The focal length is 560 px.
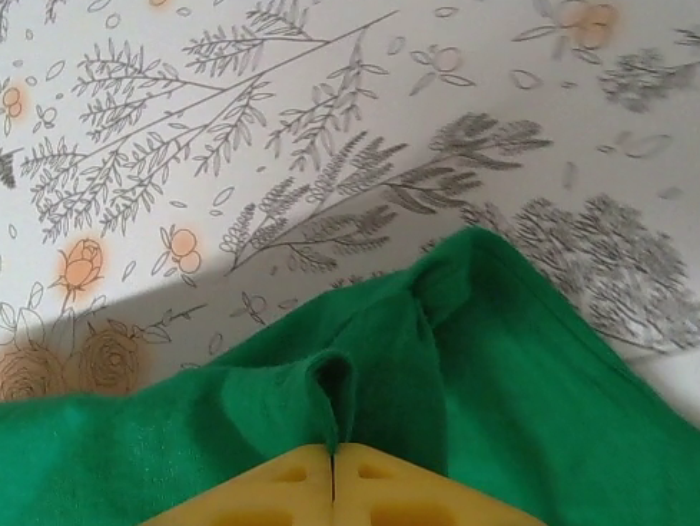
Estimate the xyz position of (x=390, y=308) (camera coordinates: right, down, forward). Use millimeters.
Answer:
(10, 11, 136)

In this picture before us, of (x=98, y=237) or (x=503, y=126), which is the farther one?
(x=98, y=237)

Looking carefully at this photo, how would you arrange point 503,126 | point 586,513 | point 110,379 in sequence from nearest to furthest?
point 586,513
point 503,126
point 110,379

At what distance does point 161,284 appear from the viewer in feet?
0.640

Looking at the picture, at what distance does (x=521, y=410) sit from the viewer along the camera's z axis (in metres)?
0.151

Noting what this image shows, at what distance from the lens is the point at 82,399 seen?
0.168 m

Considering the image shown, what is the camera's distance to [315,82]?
186 mm

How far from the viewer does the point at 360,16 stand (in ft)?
0.602

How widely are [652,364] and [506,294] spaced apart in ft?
0.135

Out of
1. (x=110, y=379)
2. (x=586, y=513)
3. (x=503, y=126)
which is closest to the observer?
(x=586, y=513)

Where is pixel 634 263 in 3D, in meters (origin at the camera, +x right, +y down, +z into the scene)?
(0.076, 0.000, 0.153)

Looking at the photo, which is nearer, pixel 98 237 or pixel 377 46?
pixel 377 46

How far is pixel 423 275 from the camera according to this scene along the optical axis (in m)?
0.148

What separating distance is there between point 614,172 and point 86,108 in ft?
0.619

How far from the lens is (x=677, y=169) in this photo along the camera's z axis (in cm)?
15.2

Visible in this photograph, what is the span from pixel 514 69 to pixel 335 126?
0.057 metres

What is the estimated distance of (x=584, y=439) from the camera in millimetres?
146

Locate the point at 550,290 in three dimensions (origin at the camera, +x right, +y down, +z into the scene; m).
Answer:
(0.054, 0.007, 0.153)

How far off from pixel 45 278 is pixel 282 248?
10.1 centimetres

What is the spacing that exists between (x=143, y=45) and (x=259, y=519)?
0.192 m

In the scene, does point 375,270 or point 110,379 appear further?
point 110,379

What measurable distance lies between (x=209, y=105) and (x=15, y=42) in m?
0.105

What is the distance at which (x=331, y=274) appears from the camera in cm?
17.7
